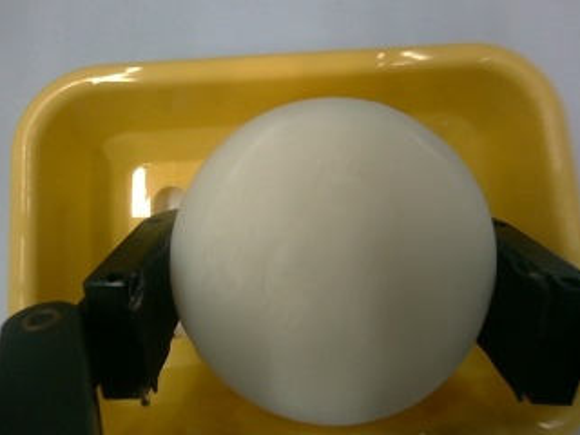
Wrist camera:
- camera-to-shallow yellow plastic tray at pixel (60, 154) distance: 95 mm
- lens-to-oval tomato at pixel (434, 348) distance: No oval tomato in this image
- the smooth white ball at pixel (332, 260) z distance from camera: 61 mm
